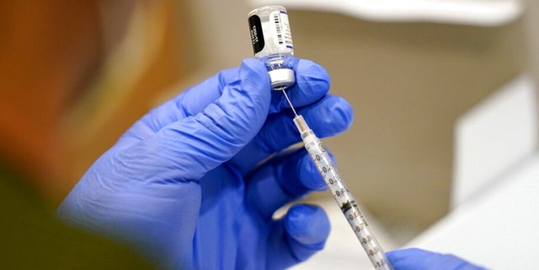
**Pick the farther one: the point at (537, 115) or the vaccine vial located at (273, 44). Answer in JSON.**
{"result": "point at (537, 115)"}

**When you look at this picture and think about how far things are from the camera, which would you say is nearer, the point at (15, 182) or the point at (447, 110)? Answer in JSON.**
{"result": "point at (15, 182)"}

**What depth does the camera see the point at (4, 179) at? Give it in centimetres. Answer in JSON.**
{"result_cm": 17.6}

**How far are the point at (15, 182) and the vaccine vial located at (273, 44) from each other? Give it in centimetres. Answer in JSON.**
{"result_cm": 17.2}

